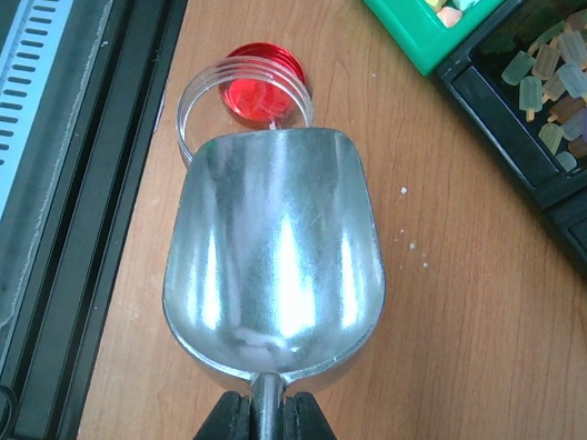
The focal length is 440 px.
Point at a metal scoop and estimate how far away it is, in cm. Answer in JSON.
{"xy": [275, 291], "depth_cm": 11.4}
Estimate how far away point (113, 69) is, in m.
0.331
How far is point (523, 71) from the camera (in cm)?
32.7
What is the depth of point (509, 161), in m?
0.280
